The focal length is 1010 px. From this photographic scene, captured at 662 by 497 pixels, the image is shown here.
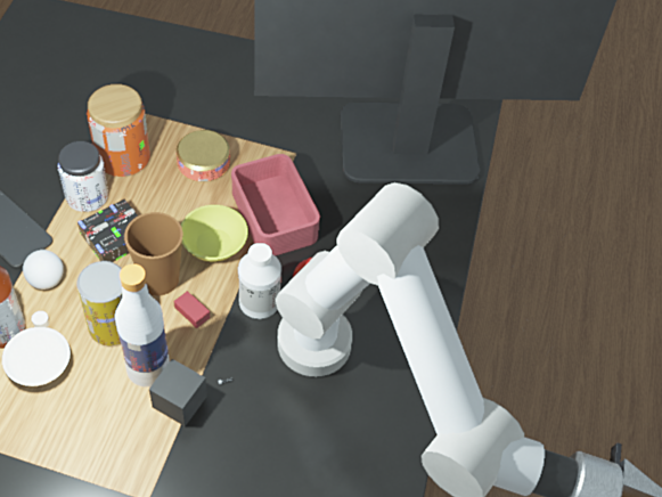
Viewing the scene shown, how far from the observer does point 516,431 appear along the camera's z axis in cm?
111.2

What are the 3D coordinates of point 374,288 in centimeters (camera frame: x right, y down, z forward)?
(6.4, 6.0, 149.9)

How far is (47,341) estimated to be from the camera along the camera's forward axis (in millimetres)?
1397

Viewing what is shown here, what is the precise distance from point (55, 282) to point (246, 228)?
29.0cm

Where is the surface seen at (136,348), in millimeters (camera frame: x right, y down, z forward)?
(-251, 129, 1294)

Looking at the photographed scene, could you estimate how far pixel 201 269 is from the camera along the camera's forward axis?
4.917 feet

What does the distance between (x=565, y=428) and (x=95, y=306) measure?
1153 mm

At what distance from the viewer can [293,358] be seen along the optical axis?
1384mm

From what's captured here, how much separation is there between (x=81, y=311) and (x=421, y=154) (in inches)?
23.46

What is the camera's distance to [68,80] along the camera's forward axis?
67.29 inches

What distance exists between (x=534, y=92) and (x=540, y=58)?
72 mm

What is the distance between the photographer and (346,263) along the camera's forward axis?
114.8cm

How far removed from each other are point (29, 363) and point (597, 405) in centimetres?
124.7

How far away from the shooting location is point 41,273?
1419 mm

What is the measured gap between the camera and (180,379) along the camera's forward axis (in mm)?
1330

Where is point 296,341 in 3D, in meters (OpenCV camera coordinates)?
(-0.047, 0.128, 1.398)

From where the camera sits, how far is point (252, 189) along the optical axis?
158.9cm
